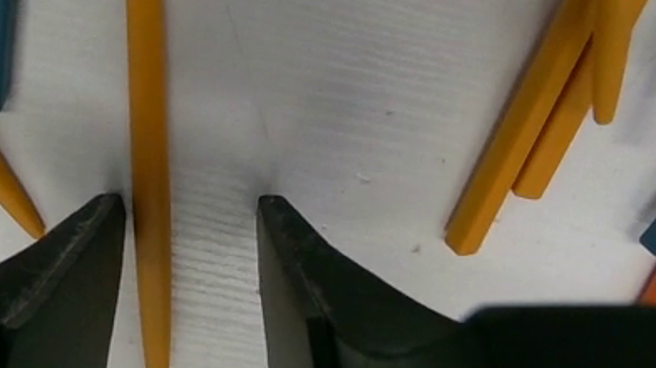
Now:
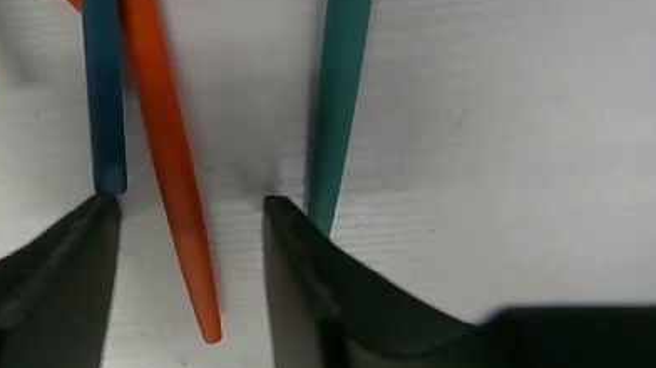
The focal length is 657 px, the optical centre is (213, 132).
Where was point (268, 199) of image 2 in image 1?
on the gripper
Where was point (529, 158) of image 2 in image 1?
out of view
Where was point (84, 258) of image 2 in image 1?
on the gripper
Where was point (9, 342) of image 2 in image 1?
on the gripper
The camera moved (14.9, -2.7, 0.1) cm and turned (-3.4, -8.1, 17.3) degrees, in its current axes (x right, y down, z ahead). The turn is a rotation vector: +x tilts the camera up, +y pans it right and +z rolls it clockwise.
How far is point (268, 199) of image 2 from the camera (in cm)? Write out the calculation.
In image 1: it moves with the camera, so can't triangulate
Estimated depth ≈ 13.7 cm
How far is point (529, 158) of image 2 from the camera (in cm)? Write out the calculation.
In image 1: out of view, so can't triangulate
Estimated depth ≈ 15.1 cm
